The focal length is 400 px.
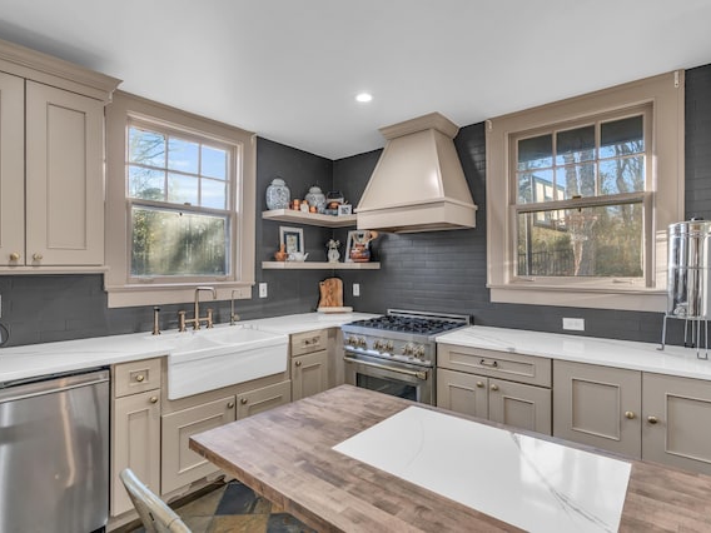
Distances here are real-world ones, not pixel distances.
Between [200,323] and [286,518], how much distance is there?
1506 mm

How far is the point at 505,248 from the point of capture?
10.2 ft

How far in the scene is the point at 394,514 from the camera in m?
0.91

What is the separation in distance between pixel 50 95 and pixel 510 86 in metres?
2.67

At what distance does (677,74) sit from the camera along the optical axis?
2418mm

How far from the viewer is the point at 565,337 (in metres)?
2.79

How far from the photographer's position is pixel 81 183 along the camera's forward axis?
2.19 metres

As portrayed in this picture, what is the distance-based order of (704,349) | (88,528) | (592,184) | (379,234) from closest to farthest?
(88,528) → (704,349) → (592,184) → (379,234)

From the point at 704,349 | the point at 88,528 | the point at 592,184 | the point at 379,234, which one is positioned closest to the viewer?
the point at 88,528

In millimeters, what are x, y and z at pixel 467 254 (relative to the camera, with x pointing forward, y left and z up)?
(3337, -926, 98)

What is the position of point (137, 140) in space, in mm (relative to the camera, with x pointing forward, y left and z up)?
(2783, 1548, 890)

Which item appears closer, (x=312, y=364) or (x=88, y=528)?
(x=88, y=528)

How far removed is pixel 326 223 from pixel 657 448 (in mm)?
2920

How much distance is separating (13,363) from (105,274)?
2.63ft

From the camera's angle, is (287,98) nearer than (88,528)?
No

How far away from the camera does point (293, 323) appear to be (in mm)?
3291

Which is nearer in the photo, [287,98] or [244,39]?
[244,39]

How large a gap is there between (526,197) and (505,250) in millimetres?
445

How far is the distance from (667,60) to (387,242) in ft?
7.60

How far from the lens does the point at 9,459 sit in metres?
1.71

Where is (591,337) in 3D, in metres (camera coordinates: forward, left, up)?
(2.74, -1.59, -0.48)

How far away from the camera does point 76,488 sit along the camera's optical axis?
1911 mm

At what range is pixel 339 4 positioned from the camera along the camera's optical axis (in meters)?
1.77
